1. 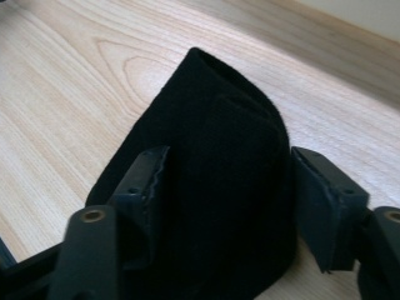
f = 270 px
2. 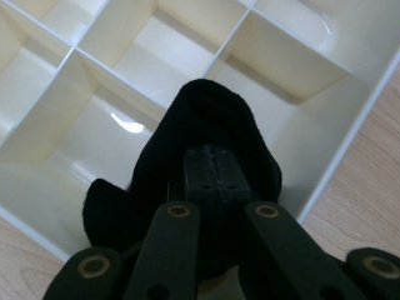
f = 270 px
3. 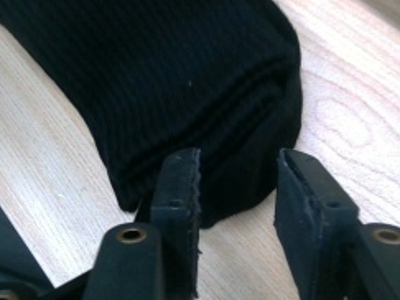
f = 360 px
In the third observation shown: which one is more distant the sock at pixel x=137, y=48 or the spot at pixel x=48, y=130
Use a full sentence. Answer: Between the sock at pixel x=137, y=48 and the spot at pixel x=48, y=130, the one lying at greater depth is the spot at pixel x=48, y=130.
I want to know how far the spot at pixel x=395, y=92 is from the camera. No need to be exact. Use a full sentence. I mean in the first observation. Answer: The photo places the spot at pixel x=395, y=92 at a depth of 11 centimetres.
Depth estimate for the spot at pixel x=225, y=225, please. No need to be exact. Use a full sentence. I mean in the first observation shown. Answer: From where the picture was taken, the spot at pixel x=225, y=225 is about 9 centimetres away.
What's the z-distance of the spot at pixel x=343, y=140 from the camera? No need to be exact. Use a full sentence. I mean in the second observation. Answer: The distance from the camera to the spot at pixel x=343, y=140 is 10 centimetres.
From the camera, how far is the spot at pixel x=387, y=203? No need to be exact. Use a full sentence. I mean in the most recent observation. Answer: Measured from the camera, the spot at pixel x=387, y=203 is 13 centimetres away.
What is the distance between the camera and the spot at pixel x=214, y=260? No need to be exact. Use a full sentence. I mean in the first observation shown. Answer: The range from the camera to the spot at pixel x=214, y=260 is 9 centimetres.
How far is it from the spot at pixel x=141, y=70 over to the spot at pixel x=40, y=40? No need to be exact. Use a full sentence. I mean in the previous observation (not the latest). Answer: The spot at pixel x=141, y=70 and the spot at pixel x=40, y=40 are 6 centimetres apart.
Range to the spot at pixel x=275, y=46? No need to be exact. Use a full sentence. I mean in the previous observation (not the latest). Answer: The estimated depth of the spot at pixel x=275, y=46 from the camera is 15 centimetres.
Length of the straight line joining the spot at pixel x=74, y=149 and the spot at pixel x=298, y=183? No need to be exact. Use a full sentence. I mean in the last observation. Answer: The spot at pixel x=74, y=149 and the spot at pixel x=298, y=183 sit about 12 centimetres from each other.
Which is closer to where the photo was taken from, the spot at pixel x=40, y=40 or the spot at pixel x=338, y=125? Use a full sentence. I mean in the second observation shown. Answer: Looking at the spot at pixel x=40, y=40 and the spot at pixel x=338, y=125, the camera sits closer to the spot at pixel x=338, y=125.
